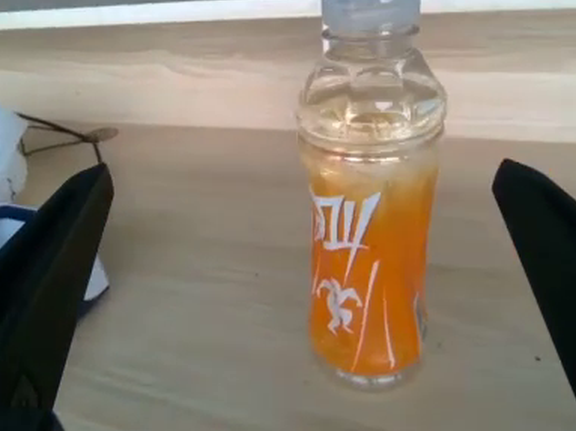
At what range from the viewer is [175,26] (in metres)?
0.526

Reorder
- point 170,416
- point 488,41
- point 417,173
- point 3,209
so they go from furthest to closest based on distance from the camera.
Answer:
1. point 488,41
2. point 3,209
3. point 170,416
4. point 417,173

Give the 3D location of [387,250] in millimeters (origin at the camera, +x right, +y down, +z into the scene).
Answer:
(45, 16, 232)

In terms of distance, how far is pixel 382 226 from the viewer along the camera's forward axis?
0.735 feet

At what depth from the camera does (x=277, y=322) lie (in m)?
0.314

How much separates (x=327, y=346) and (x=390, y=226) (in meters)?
0.087

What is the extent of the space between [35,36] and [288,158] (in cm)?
37.3

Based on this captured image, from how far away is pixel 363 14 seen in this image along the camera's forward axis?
191 mm

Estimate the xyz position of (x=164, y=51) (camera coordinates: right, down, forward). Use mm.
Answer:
(-142, -187, 551)

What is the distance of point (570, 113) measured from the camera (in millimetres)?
449

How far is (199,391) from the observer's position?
10.88 inches

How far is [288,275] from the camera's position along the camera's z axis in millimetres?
350

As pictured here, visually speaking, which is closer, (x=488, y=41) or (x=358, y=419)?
(x=358, y=419)

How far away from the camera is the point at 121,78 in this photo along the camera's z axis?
592 millimetres

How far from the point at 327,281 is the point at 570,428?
5.28 inches

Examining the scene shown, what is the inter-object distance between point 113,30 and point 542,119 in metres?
0.463

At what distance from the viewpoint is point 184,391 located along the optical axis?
0.909 feet

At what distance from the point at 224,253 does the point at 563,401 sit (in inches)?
9.17

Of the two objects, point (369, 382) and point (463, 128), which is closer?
point (369, 382)

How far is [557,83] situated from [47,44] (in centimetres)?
57.2

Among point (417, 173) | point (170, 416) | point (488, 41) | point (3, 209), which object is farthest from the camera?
point (488, 41)

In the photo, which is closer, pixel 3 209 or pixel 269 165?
pixel 3 209

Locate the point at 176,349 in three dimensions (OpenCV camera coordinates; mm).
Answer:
(-69, 82, 302)
